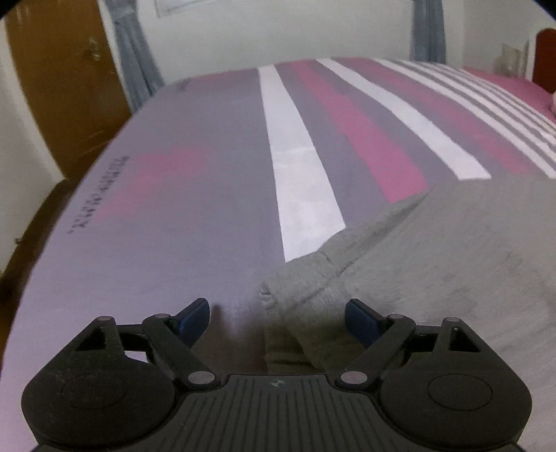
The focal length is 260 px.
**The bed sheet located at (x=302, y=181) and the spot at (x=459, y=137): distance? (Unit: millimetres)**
271

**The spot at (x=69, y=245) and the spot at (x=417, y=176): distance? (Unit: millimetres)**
431

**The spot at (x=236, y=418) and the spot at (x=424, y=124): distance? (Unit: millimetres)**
436

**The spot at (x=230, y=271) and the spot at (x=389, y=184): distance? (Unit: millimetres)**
180

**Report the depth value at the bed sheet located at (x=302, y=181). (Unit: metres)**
0.269

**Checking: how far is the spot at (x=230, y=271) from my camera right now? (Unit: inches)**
8.1

